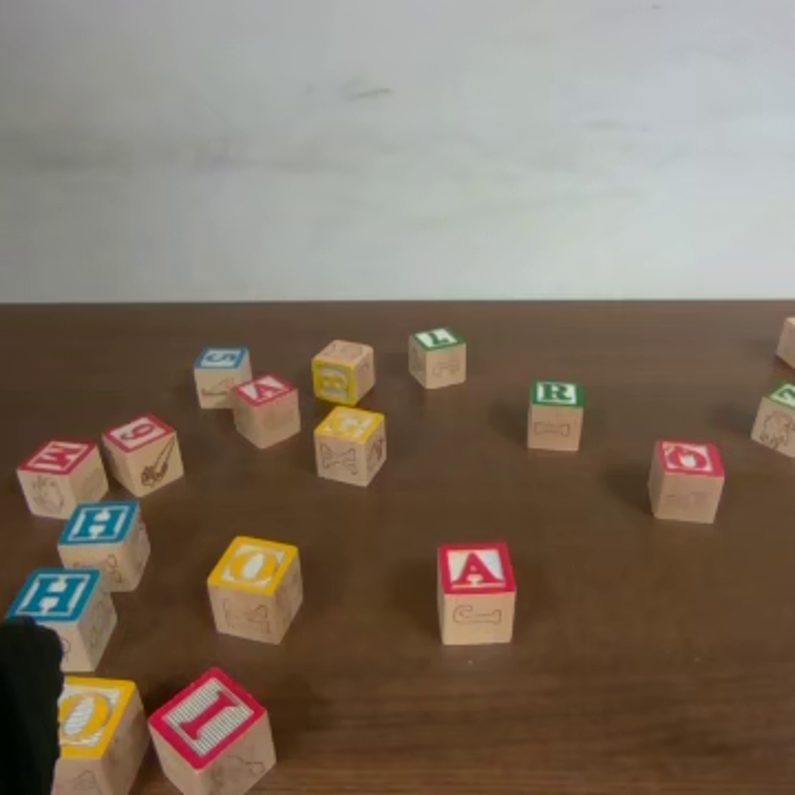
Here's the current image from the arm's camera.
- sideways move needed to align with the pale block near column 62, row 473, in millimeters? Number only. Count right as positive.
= -177
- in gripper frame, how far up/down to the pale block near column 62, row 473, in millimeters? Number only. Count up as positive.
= -121
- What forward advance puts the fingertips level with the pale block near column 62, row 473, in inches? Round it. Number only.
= 9
